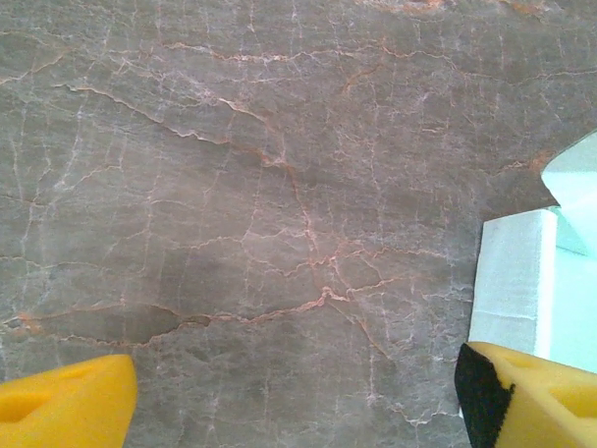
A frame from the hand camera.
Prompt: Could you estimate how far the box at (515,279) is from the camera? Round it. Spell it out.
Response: eighteen centimetres

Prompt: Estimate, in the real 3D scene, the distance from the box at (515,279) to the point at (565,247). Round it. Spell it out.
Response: seven centimetres

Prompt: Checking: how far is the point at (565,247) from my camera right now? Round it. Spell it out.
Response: twenty-two centimetres

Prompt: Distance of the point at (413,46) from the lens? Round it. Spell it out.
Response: twenty-two centimetres

